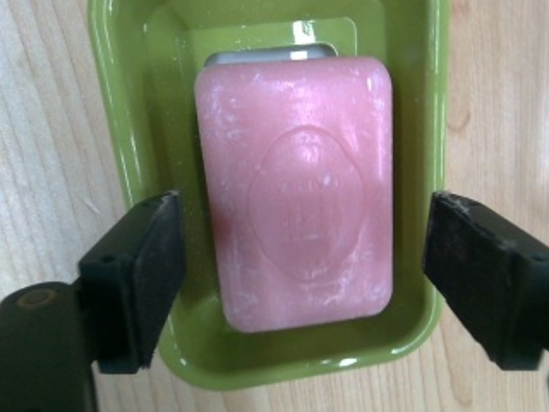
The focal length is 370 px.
Which is closest to the camera between the surface at [369, 181] and the surface at [532, 193]? Reply in plain English. Answer: The surface at [369, 181], it seems.
I want to know how far the surface at [333, 162] is from the camera. Reply in plain English. Answer: I'd say 0.098 metres.
So how far away from us is the surface at [325, 232] in this picture? Reply in plain English. Answer: Its depth is about 0.104 metres.
I want to know how far the surface at [122, 90] is from the surface at [369, 181]. Reply in plain English. Answer: I'd say 0.069 metres.
farther from camera: the surface at [47, 170] than the surface at [122, 90]? (yes/no) Answer: Yes
I'd like the distance from the camera to the surface at [26, 186]. Reply in plain English. Answer: Maybe 0.133 metres.
What's the distance between the surface at [47, 170] and the surface at [333, 162]? Reply in plain English. Answer: It comes to 0.101 metres.
